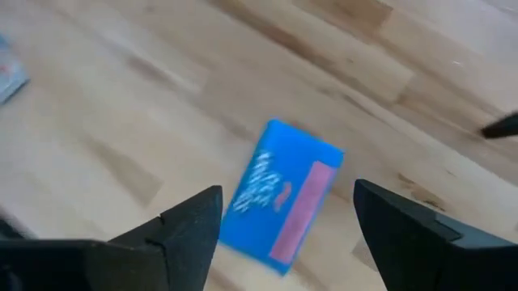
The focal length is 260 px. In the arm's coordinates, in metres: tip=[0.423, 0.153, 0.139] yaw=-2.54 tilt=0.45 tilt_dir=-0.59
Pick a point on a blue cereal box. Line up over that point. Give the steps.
Blue cereal box: pixel (290, 173)
Where the gripper would land: (294, 185)
Gap right in the picture ≈ -0.003 m
Gap up in the picture ≈ 0.007 m
Picture right, in the arm's axes = (cos(yaw), sin(yaw)) = (cos(-2.54), sin(-2.54)) = (-0.824, -0.566)
Picture up, in the arm's axes = (-sin(yaw), cos(yaw)) = (0.566, -0.824)
Move = gap right × picture right + gap up × picture up = -0.003 × (-0.824, -0.566) + 0.007 × (0.566, -0.824) = (0.006, -0.004) m
Goal = tip + move = (0.423, 0.153) + (0.006, -0.004) = (0.429, 0.149) m
Distance to move = √(0.006² + (-0.004)²) = 0.007 m
Lined up to begin with (within 0.02 m)? 0.007 < 0.02, so yes
